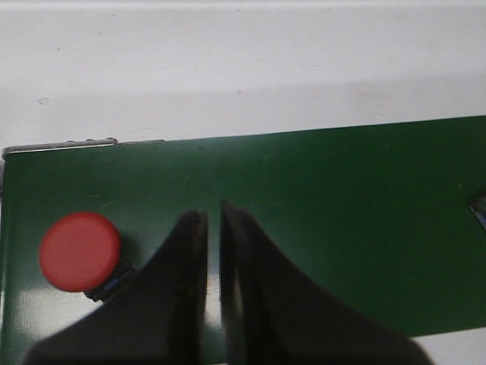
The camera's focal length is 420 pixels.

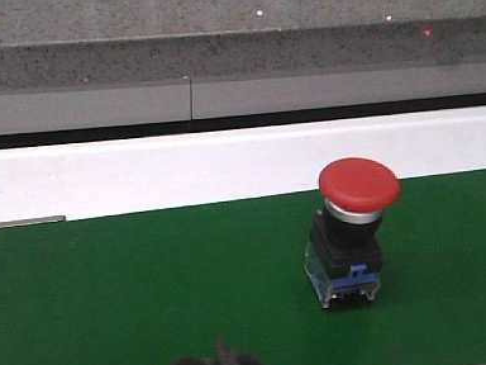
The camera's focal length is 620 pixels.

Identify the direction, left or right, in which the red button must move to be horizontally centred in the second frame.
left
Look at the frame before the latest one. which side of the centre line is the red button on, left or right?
left
